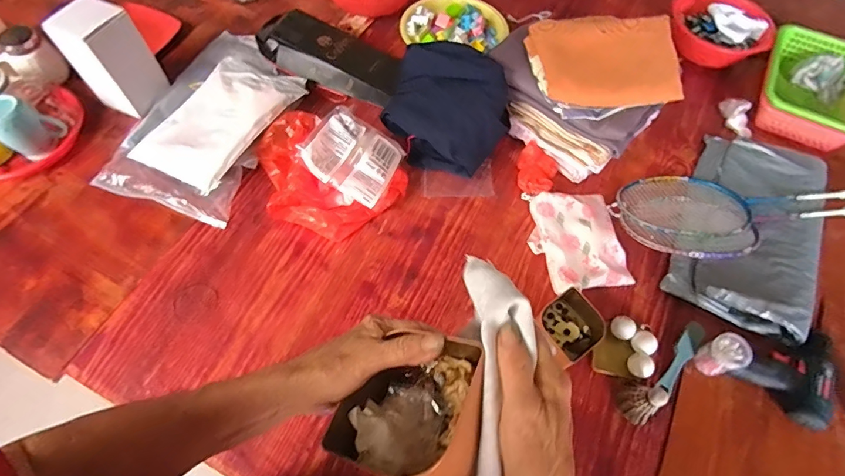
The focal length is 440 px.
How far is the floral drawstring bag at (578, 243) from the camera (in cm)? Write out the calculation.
Edges: (522, 194), (634, 283)
Real span ≈ 27.1 cm
Apparent span = √((634 − 522)² + (283 − 194)²) = 143 px
Depth = focal length × real span / apparent span = 440 × 27.1 / 143 = 83.4 cm
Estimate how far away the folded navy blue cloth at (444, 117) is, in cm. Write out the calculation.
Edges: (446, 41), (446, 172)
Real span ≈ 25.9 cm
Apparent span = 172 − 41 = 131 px
Depth = focal length × real span / apparent span = 440 × 25.9 / 131 = 87.0 cm
